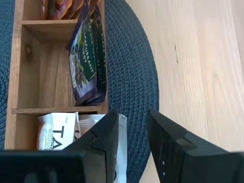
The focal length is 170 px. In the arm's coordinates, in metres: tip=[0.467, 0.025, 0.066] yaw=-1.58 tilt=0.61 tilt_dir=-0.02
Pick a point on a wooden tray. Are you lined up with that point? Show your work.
Wooden tray: pixel (16, 77)
Going straight down, the gripper lands at: (126, 126)
Offset right in the picture ≈ -0.091 m
Offset up in the picture ≈ 0.036 m
Picture right, in the arm's axes = (cos(yaw), sin(yaw)) = (cos(-1.58), sin(-1.58)) = (-0.009, -1.000)
Picture up, in the arm's axes = (-sin(yaw), cos(yaw)) = (1.000, -0.009)
Move = offset right × picture right + offset up × picture up = -0.091 × (-0.009, -1.000) + 0.036 × (1.000, -0.009) = (0.037, 0.091) m
New position = tip + move = (0.467, 0.025) + (0.037, 0.091) = (0.504, 0.116) m
Length of the move = √(0.037² + 0.091²) = 0.098 m
Lined up (within 0.02 m)? 0.098 ≥ 0.02, so no
